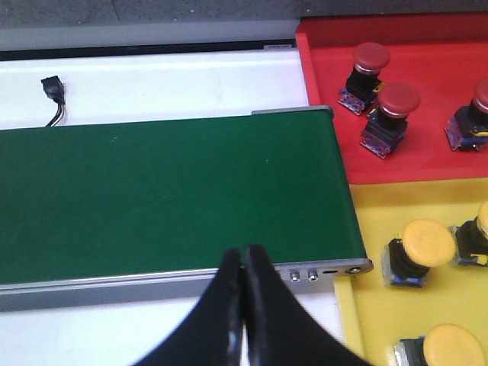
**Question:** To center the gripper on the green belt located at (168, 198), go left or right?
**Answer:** left

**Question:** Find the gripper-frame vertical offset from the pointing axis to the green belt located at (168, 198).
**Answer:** down by 5.9 cm

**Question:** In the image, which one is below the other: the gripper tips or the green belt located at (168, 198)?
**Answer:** the gripper tips

